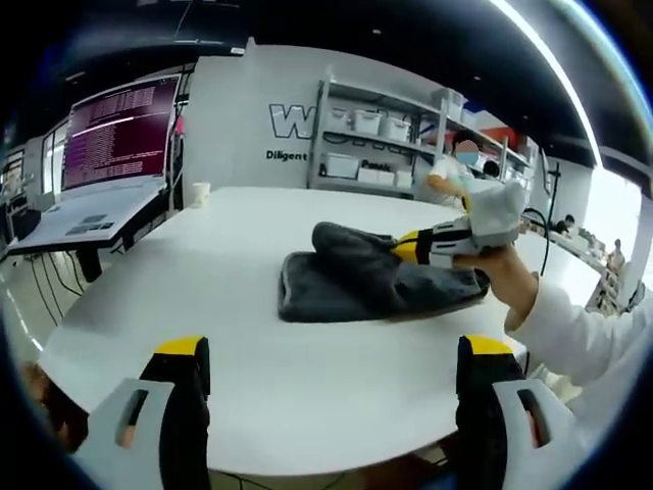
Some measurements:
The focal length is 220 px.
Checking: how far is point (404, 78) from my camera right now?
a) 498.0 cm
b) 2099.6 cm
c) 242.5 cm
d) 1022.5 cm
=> c)
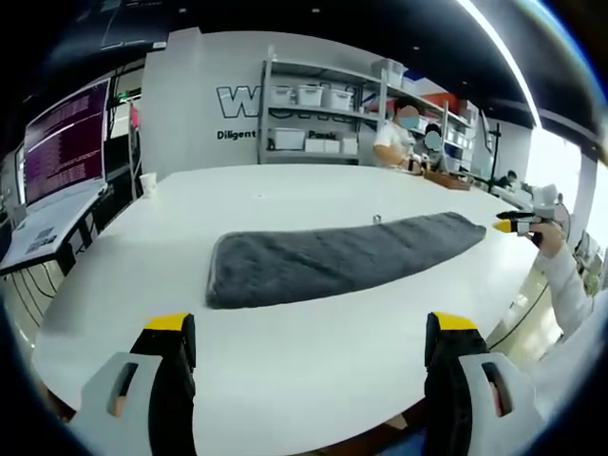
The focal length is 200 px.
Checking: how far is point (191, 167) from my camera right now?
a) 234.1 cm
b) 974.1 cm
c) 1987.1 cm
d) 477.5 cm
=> a)
